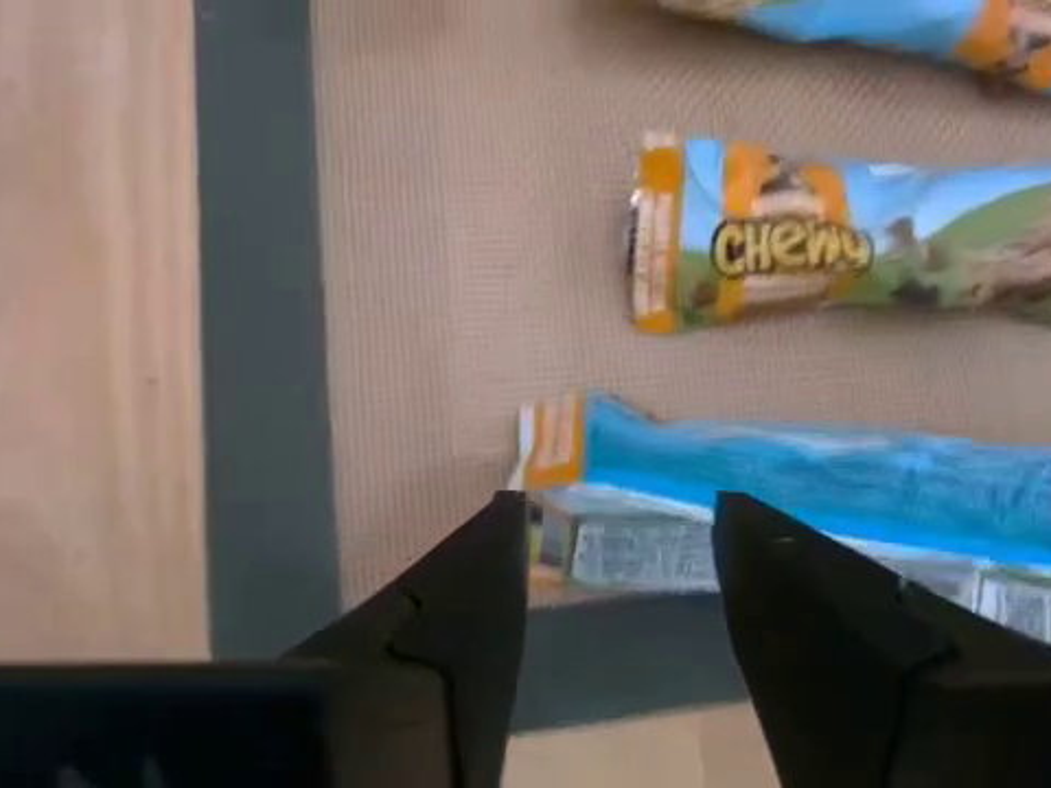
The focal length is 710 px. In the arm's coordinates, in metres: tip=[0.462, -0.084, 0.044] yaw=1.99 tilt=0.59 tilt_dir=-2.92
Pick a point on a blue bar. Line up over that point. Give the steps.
Blue bar: at (824, 482)
Where the gripper would land: (594, 527)
Offset right in the picture ≈ 0.048 m
Offset up in the picture ≈ 0.009 m
Picture right, in the arm's axes = (cos(yaw), sin(yaw)) = (cos(1.99), sin(1.99)) = (-0.407, 0.913)
Picture up, in the arm's axes = (-sin(yaw), cos(yaw)) = (-0.913, -0.407)
Move = offset right × picture right + offset up × picture up = 0.048 × (-0.407, 0.913) + 0.009 × (-0.913, -0.407) = (-0.028, 0.040) m
New position = tip + move = (0.462, -0.084) + (-0.028, 0.040) = (0.434, -0.044) m
Length of the move = √((-0.028)² + 0.040²) = 0.049 m
Lined up to begin with (within 0.02 m)? 0.049 ≥ 0.02, so no
